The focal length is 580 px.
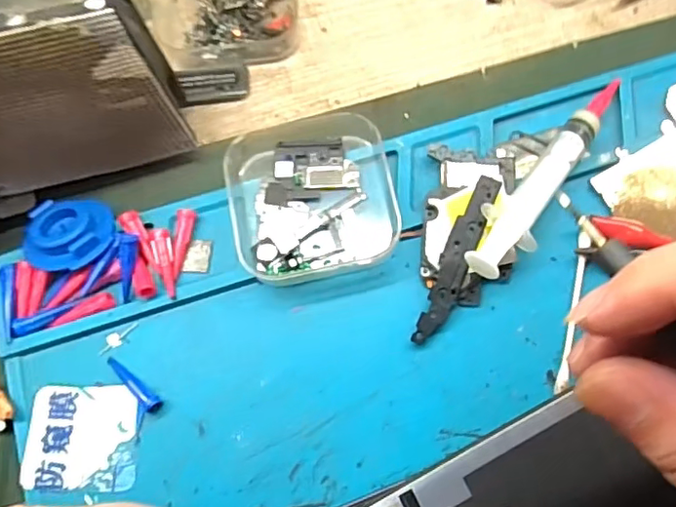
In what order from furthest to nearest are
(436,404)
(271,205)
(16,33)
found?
(271,205) > (436,404) > (16,33)

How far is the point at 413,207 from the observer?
236mm

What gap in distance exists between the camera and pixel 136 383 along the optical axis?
0.753 feet

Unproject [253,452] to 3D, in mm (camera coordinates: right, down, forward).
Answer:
(-30, 74, 219)

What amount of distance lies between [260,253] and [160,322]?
0.153 feet

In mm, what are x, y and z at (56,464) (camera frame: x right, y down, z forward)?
(-100, 76, 224)

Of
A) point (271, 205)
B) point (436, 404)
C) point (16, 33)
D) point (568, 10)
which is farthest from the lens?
point (568, 10)

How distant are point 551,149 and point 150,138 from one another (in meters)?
0.159

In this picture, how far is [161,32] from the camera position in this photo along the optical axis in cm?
28.1

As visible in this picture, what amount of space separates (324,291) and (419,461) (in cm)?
7.5

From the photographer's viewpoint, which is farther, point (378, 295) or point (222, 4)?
point (222, 4)

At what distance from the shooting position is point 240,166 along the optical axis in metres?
0.244

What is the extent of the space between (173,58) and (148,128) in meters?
0.059

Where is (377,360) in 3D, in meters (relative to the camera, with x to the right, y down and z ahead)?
(0.016, 0.041, 0.223)

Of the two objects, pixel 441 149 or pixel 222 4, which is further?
pixel 222 4

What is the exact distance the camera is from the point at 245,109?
0.266 m

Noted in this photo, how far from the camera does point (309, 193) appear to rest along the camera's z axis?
23.8 cm

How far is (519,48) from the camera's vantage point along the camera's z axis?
0.854 ft

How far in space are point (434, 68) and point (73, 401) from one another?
20.1 cm

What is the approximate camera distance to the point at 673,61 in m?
0.241

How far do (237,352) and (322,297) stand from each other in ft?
0.125

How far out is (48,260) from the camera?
23.8 cm
